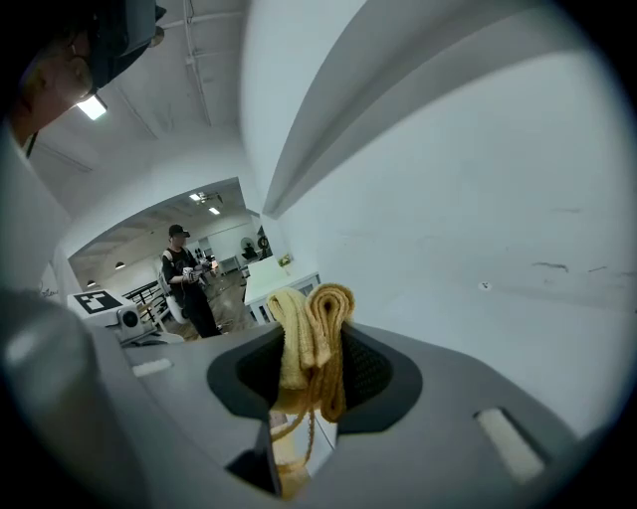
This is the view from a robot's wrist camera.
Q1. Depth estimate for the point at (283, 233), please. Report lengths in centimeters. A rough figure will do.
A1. 191 centimeters

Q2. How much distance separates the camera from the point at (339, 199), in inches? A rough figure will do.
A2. 25 inches

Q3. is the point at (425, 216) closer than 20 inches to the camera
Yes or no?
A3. Yes

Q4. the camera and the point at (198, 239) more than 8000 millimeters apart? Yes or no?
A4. No

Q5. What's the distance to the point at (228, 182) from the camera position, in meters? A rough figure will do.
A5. 2.08 meters

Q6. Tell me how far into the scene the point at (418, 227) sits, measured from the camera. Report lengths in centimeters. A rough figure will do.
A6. 36 centimeters

